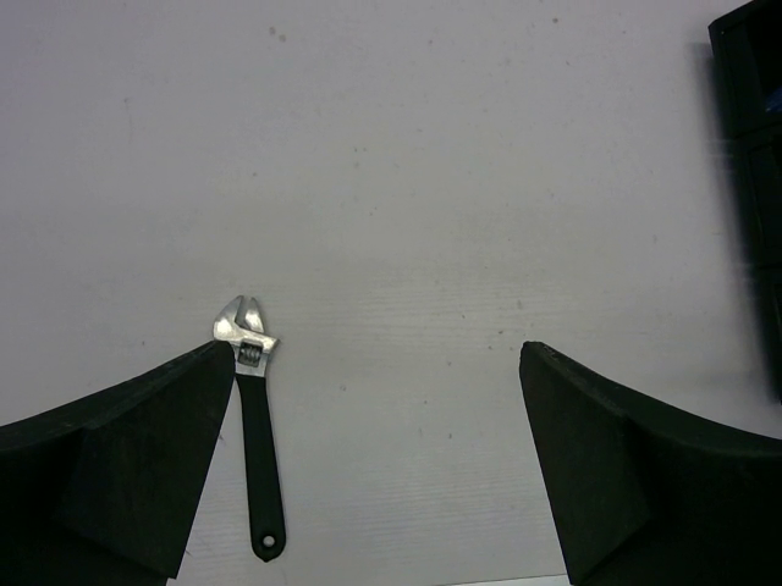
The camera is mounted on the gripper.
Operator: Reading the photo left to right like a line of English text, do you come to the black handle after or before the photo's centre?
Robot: before
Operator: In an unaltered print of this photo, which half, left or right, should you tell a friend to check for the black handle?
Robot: left
